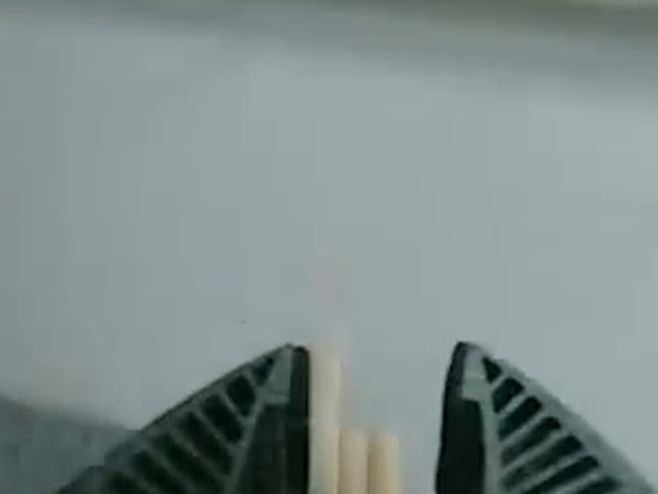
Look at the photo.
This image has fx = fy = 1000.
What's the camera depth reading for pixel (x=198, y=52)?
Options: 64.8 centimetres | 41.2 centimetres
Answer: 41.2 centimetres
checking depth order, pixel (x=220, y=162) or pixel (x=422, y=14) nearer the camera?
Options: pixel (x=422, y=14) | pixel (x=220, y=162)
Answer: pixel (x=422, y=14)
How far is pixel (x=430, y=344) from where the picture was taken?
Options: 15.1 centimetres | 25.0 centimetres | 9.1 centimetres | 41.3 centimetres
Answer: 41.3 centimetres
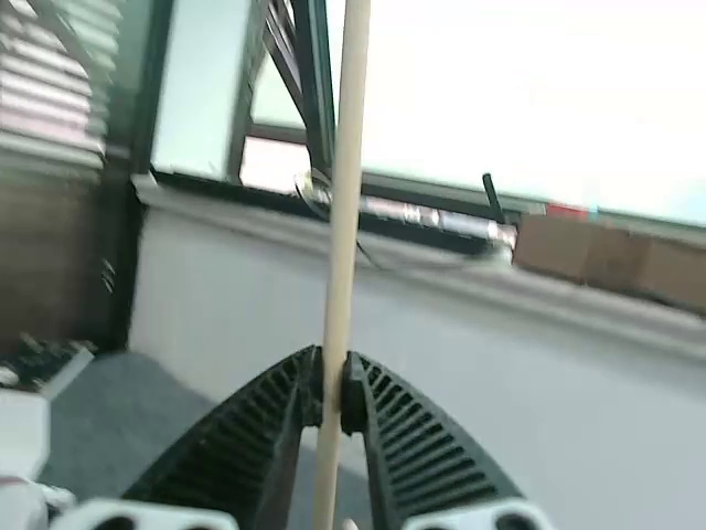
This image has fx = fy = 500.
What's the camera depth reading for pixel (x=341, y=310)?
Options: 23.1 centimetres | 12.4 centimetres | 79.4 centimetres | 42.8 centimetres
Answer: 12.4 centimetres
checking depth order, pixel (x=216, y=304) or pixel (x=458, y=372) nearer the camera?
Options: pixel (x=458, y=372) | pixel (x=216, y=304)
Answer: pixel (x=458, y=372)
How far is pixel (x=450, y=231) from where the picture was taken?
Options: 65.5 centimetres | 45.1 centimetres
Answer: 45.1 centimetres
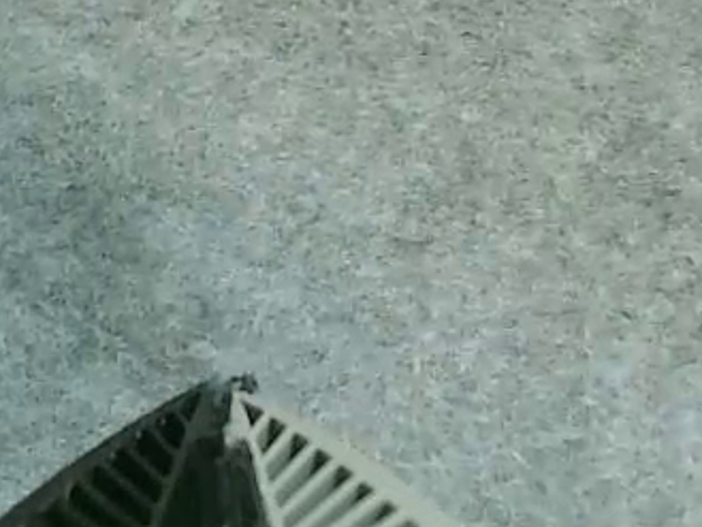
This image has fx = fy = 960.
What's the camera depth reading for pixel (x=75, y=504)?
Options: 22.3 centimetres | 47.6 centimetres | 4.9 centimetres | 10.5 centimetres
Answer: 10.5 centimetres
checking depth order, pixel (x=453, y=515) or pixel (x=376, y=84) nearer the camera?
Options: pixel (x=376, y=84) | pixel (x=453, y=515)
Answer: pixel (x=453, y=515)
How far is pixel (x=470, y=265) from where the picture was taken?
Options: 21.9 centimetres | 11.4 centimetres
Answer: 21.9 centimetres
